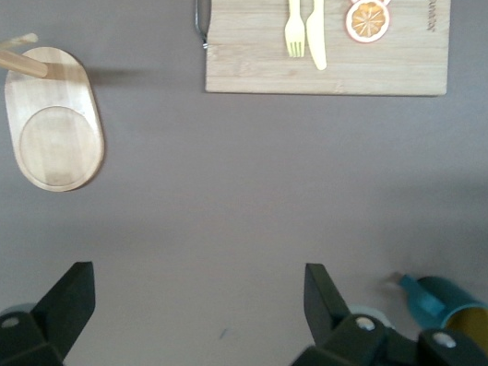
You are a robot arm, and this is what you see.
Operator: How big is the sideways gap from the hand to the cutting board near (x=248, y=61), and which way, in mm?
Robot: right: 48
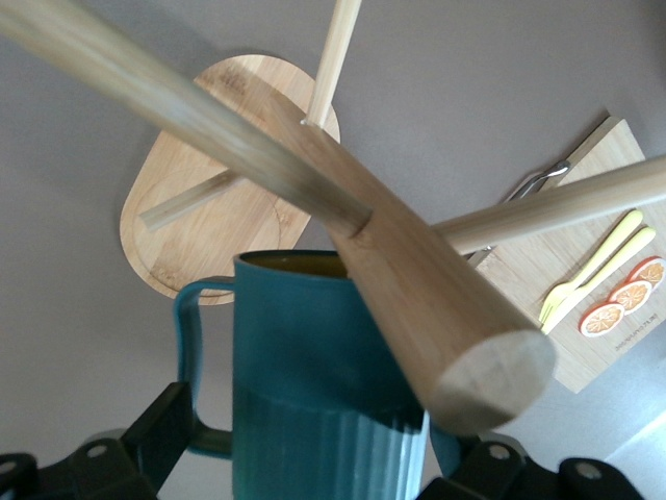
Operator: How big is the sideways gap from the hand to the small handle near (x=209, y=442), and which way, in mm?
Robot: left: 41
